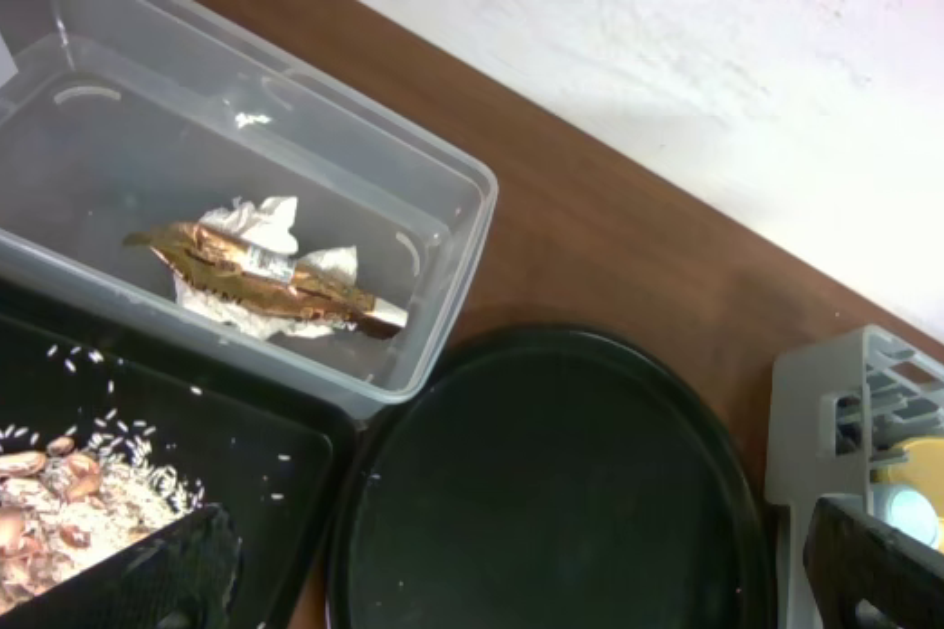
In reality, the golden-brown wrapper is 4.1 centimeters wide.
